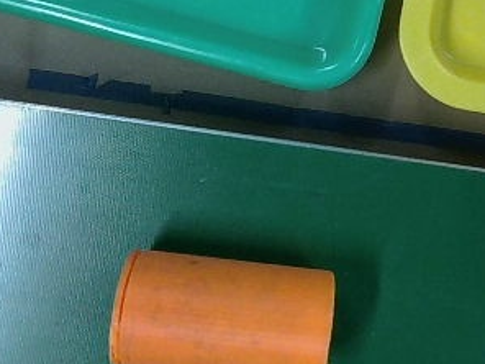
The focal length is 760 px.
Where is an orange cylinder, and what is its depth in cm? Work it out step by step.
Position in the image: (192, 313)
Edges: (114, 306), (329, 331)
Apparent span = sqrt((329 - 114)**2 + (331 - 306)**2) = 216 px
Real span ~ 8.0 cm
Distance = focal length * real span / apparent span = 760 * 8.0 / 216 = 28.1 cm
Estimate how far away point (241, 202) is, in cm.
31.6
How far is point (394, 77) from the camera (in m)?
0.384
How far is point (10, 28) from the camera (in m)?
0.370
